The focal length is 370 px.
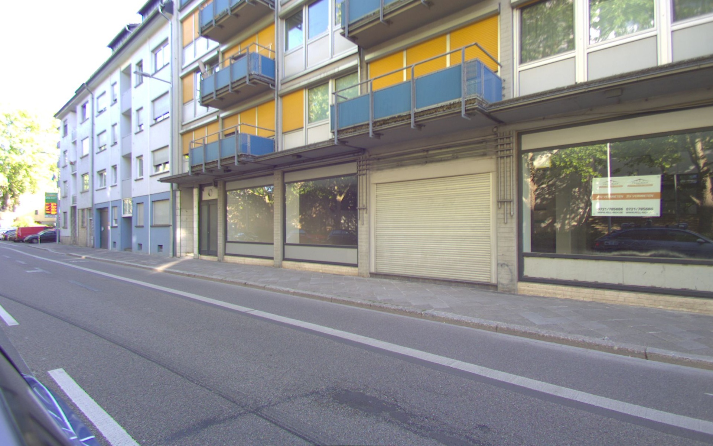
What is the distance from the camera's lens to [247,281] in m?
10.6

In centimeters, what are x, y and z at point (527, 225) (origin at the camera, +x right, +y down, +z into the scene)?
(385, 8, 807)

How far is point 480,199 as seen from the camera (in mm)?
8395

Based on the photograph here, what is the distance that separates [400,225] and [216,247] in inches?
383

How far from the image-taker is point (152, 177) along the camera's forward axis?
812 inches

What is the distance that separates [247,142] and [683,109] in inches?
432

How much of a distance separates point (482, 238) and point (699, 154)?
5105mm

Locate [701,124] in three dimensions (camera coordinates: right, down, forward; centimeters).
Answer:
(562, -151, 594)

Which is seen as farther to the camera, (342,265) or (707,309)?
(342,265)

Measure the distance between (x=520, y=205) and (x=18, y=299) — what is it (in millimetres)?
11132

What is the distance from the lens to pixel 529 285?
7653 millimetres

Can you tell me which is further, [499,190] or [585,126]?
[499,190]

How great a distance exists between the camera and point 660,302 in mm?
6266

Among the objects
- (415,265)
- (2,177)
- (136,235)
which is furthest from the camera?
(2,177)

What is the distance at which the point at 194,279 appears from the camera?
12279 mm

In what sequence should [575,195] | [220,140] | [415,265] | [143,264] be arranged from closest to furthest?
[415,265] → [575,195] → [220,140] → [143,264]

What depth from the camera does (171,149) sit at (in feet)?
60.8

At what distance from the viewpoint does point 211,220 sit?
16461 mm

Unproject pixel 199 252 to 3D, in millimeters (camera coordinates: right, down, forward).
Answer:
(-7013, 1362, 17124)

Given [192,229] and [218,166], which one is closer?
[218,166]

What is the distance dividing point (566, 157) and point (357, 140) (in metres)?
4.86

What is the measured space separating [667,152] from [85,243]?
36.9m

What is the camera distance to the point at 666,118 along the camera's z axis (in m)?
6.25
